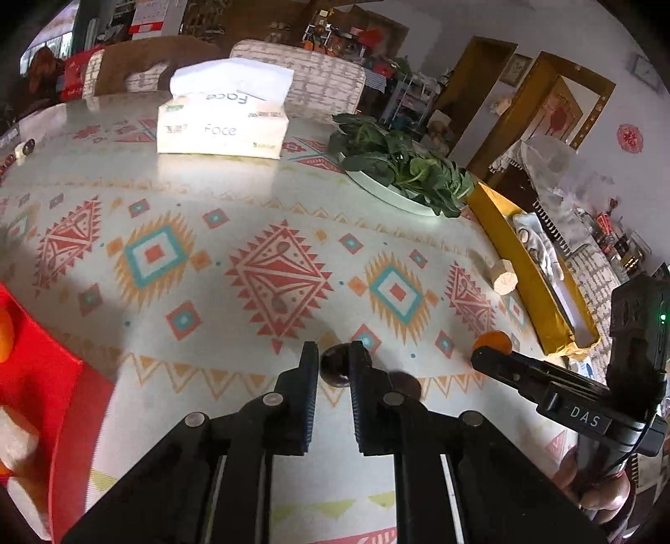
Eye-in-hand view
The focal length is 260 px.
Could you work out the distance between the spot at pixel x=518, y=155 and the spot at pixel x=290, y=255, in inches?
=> approx. 70.7 in
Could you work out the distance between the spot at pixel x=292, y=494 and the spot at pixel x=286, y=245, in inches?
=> approx. 6.4 in
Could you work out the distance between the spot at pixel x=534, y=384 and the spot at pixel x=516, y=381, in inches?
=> approx. 0.7 in
